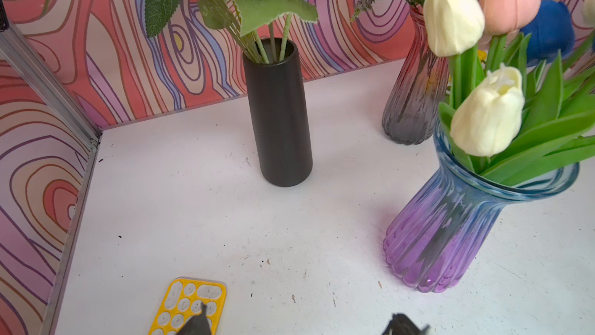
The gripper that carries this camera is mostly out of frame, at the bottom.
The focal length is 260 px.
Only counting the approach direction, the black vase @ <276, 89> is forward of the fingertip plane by 28.0 cm.
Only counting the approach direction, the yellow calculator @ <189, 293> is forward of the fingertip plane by 19.6 cm.
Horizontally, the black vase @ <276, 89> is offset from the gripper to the left.
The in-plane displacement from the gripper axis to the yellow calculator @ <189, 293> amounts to 15.1 cm to the left and 20.3 cm down.
